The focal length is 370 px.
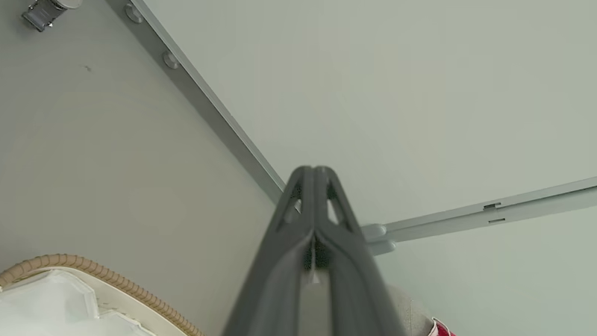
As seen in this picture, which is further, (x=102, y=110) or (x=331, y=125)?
(x=331, y=125)

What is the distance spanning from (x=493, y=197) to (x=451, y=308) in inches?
18.55

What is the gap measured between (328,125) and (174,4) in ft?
1.188

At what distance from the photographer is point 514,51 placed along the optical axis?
1.973ft

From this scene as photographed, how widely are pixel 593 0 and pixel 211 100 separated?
67.6 cm

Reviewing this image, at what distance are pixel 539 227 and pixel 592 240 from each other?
0.136 metres

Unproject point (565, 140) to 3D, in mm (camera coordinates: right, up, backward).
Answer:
(518, 54, -685)

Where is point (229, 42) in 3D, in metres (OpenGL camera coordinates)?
(-0.126, 0.231, -0.680)

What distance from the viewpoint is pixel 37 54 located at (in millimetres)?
551

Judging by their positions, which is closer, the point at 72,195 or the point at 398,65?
the point at 72,195

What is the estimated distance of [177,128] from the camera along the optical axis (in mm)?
761

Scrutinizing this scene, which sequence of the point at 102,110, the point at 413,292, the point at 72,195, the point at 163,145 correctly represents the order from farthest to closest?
the point at 413,292
the point at 163,145
the point at 102,110
the point at 72,195

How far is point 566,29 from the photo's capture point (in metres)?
0.562

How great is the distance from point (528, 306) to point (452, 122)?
0.702 meters

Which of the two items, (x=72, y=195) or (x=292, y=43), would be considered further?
(x=292, y=43)

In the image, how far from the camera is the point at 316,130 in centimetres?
77.0

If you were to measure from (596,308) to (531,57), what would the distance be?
2.745ft

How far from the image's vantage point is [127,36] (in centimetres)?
72.3

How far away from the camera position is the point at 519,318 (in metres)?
1.061

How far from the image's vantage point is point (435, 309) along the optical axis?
1106 mm

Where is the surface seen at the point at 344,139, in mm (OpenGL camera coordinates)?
(99, 61, -772)

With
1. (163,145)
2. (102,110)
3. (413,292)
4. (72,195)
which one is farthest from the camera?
(413,292)

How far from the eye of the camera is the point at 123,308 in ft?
1.386
